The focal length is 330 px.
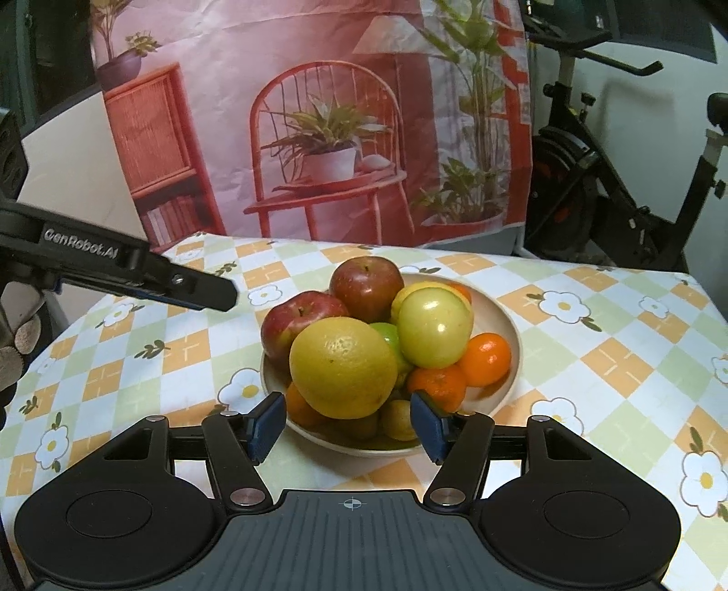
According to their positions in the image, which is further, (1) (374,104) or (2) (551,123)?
(2) (551,123)

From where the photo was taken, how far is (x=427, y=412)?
10.5cm

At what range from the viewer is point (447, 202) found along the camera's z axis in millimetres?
986

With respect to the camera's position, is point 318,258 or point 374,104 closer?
point 318,258

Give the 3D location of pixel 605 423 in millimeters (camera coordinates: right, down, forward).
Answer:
(178, 73, 176)

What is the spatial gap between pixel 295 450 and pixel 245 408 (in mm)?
59

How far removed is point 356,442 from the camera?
19.9 centimetres

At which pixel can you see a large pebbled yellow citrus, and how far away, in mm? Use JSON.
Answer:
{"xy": [343, 368], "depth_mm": 166}

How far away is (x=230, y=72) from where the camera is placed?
609mm

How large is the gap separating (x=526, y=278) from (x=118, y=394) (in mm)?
442

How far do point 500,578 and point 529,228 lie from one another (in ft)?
4.571

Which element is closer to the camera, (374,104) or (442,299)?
(442,299)

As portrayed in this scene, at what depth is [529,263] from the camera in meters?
0.362

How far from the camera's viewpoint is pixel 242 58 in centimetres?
59.8

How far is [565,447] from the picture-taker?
2.76 inches

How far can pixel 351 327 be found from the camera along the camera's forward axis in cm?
17.6

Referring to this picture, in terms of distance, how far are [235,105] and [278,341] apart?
713 millimetres

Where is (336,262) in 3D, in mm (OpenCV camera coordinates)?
(-15, -69, 423)
